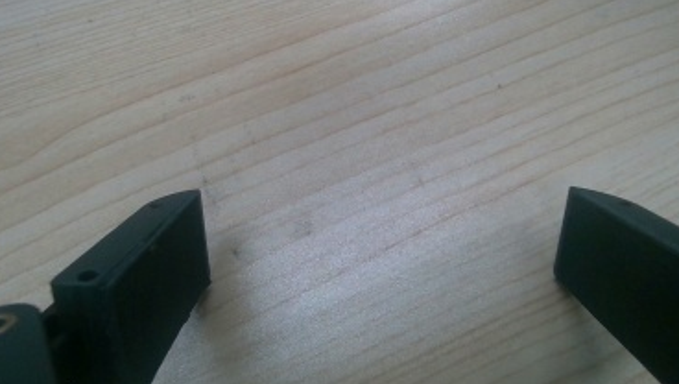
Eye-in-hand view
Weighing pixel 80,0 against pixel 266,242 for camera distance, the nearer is pixel 266,242.
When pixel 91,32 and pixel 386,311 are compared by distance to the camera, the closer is pixel 386,311.
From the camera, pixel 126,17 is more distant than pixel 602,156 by 2.4 centimetres.
